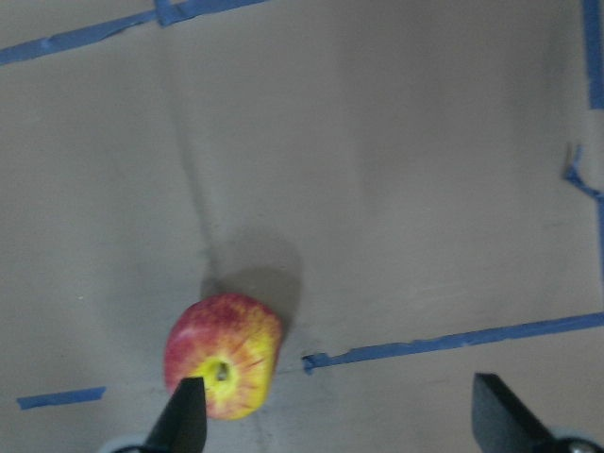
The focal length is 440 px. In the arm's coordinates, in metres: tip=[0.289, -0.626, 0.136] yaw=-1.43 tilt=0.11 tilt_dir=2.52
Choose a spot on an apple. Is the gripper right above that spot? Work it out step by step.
Apple: at (225, 339)
Where the gripper would land: (338, 279)
Error right in the image ≈ -0.062 m
Error up in the image ≈ -0.016 m
Image right, in the arm's axes = (cos(yaw), sin(yaw)) = (cos(-1.43), sin(-1.43)) = (0.140, -0.990)
Image up, in the arm's axes = (-sin(yaw), cos(yaw)) = (0.990, 0.140)
Move = error right * image right + error up * image up = -0.062 * (0.140, -0.990) + (-0.016) * (0.990, 0.140) = (-0.025, 0.059) m
Goal = tip + move = (0.289, -0.626) + (-0.025, 0.059) = (0.264, -0.567) m
Distance to move = sqrt((-0.025)^2 + 0.059^2) = 0.064 m
Lined up (within 0.02 m)? 0.064 >= 0.02, so no
